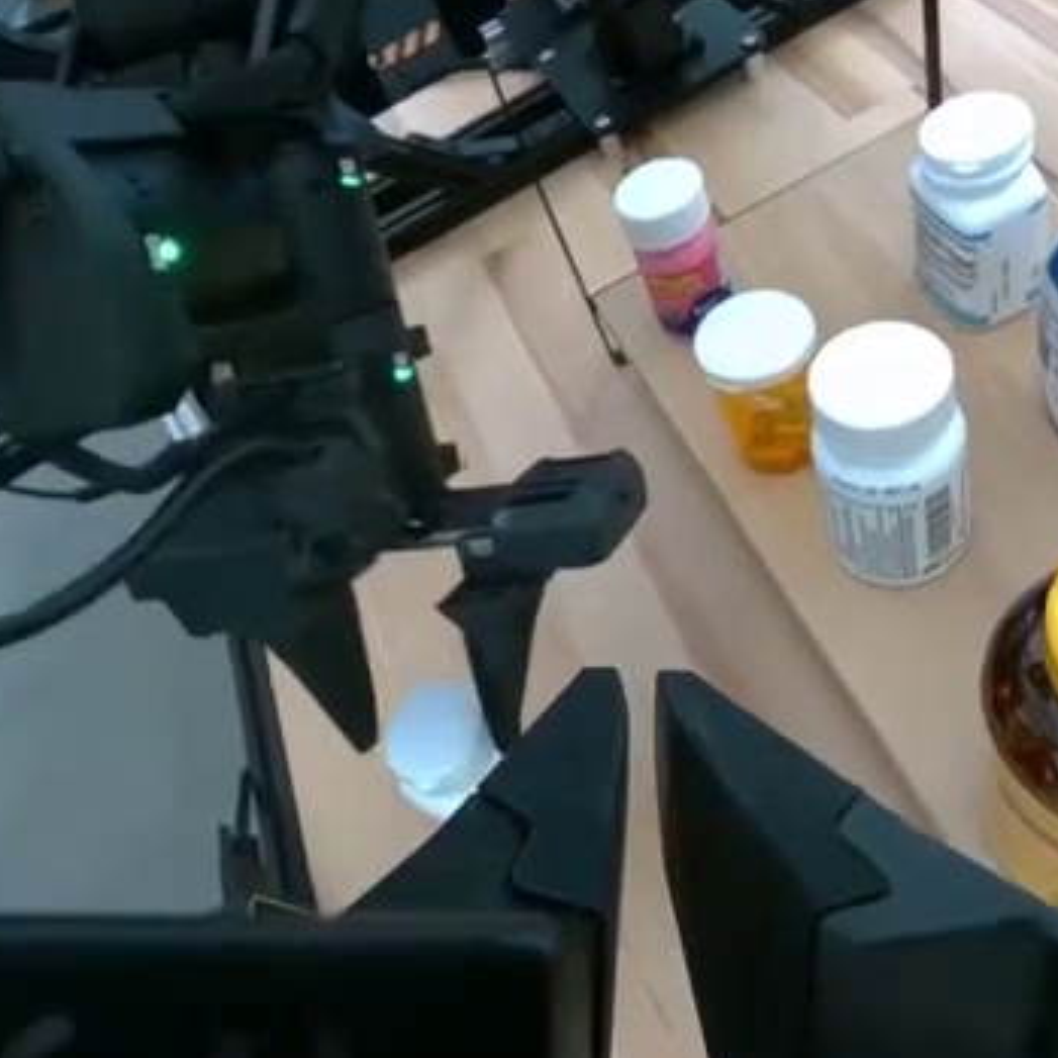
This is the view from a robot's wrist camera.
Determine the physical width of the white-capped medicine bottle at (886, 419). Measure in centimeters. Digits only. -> 5
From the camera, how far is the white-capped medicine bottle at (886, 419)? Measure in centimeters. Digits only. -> 30
